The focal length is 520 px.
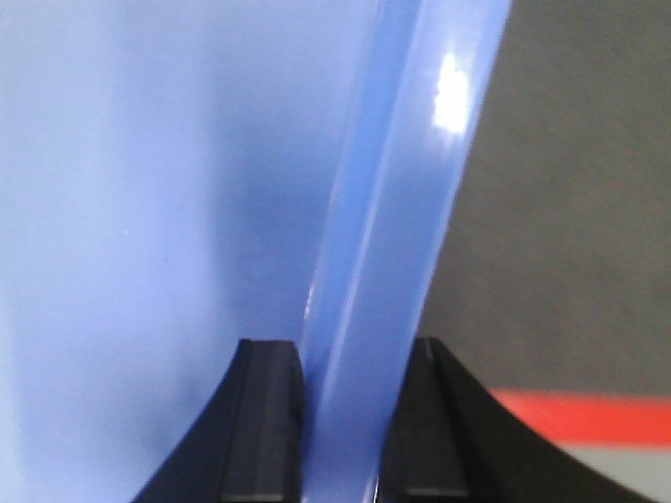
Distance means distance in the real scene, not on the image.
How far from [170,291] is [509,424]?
0.109 m

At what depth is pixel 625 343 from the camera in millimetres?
298

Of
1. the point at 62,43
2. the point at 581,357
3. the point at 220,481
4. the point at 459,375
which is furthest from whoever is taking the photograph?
the point at 581,357

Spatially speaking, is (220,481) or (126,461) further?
(126,461)

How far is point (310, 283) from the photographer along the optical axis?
0.160m

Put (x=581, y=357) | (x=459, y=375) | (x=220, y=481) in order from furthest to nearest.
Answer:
(x=581, y=357), (x=459, y=375), (x=220, y=481)

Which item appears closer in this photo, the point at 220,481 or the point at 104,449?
the point at 220,481

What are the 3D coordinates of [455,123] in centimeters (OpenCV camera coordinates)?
(2.2, -2.0, 9.2)

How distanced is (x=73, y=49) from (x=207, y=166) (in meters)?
0.045

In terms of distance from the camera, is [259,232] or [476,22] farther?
[259,232]

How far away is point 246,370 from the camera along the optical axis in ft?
0.311

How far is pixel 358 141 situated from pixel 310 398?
73mm

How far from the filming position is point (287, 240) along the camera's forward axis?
0.158 meters

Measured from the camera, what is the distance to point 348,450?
0.094m

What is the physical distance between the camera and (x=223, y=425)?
0.080 m

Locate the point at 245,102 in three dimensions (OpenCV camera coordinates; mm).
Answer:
(-25, -38, 147)

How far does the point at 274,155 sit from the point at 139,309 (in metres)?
0.062

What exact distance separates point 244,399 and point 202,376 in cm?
8.2

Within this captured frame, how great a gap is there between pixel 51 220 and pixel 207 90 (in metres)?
0.057

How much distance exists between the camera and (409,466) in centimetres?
7.5

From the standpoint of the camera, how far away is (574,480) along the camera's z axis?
6.4 cm

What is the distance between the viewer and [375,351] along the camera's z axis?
9.3 centimetres

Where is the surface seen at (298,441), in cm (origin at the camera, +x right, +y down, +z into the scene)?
(-0.6, 3.4, 8.5)
